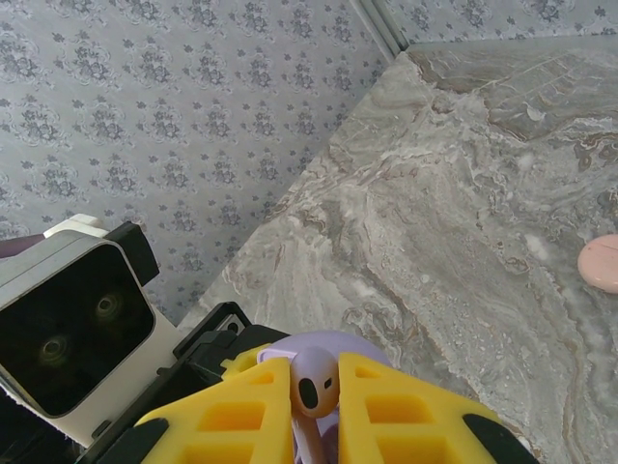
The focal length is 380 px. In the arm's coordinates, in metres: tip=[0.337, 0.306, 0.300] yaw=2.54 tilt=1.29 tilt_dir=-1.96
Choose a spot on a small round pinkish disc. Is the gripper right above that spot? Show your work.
Small round pinkish disc: pixel (597, 261)
Going straight down, the gripper lands at: (314, 374)
Error right in the picture ≈ 0.100 m
Error up in the picture ≈ 0.153 m
Picture right, in the arm's axes = (cos(yaw), sin(yaw)) = (cos(2.54), sin(2.54)) = (-0.824, 0.566)
Picture up, in the arm's axes = (-sin(yaw), cos(yaw)) = (-0.566, -0.824)
Move = error right · picture right + error up · picture up = 0.100 · (-0.824, 0.566) + 0.153 · (-0.566, -0.824) = (-0.169, -0.069) m
Goal = tip + move = (0.337, 0.306) + (-0.169, -0.069) = (0.168, 0.237) m
Length of the move = √((-0.169)² + (-0.069)²) = 0.183 m
Lined up (within 0.02 m)? 0.183 ≥ 0.02, so no
